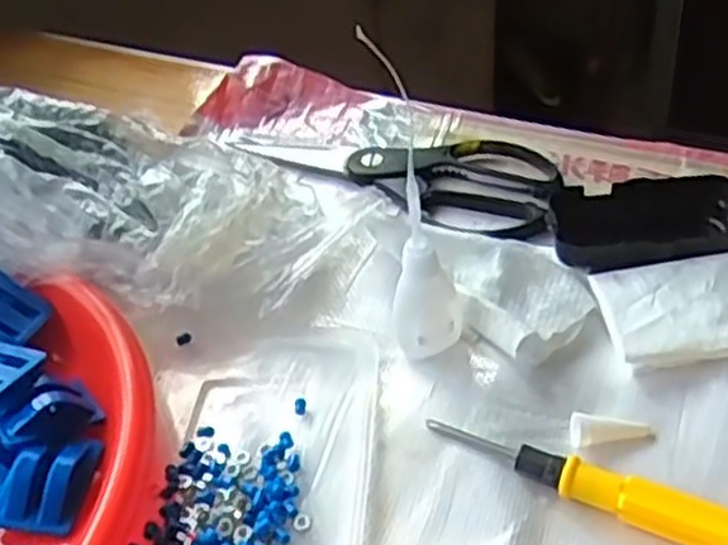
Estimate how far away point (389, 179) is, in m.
0.557
